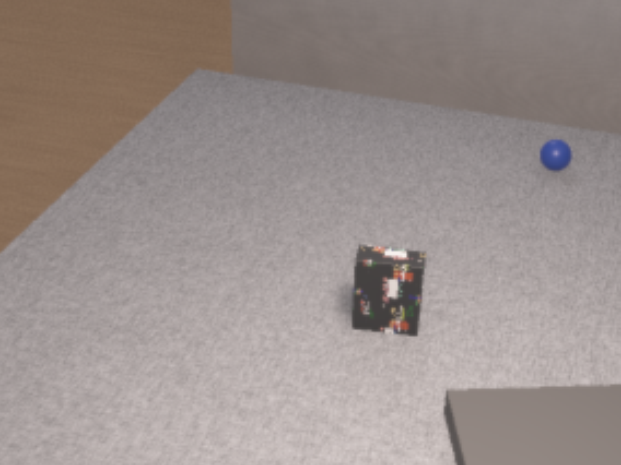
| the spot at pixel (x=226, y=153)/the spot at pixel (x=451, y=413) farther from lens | The spot at pixel (x=226, y=153) |
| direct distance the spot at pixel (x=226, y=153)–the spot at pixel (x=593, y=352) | 22.7 inches |
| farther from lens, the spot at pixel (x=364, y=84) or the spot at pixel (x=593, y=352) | The spot at pixel (x=364, y=84) |
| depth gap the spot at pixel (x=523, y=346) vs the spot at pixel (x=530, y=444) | 6.4 inches |
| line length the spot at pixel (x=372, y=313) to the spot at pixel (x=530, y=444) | 9.1 inches |
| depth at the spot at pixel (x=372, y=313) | 40.2 inches |
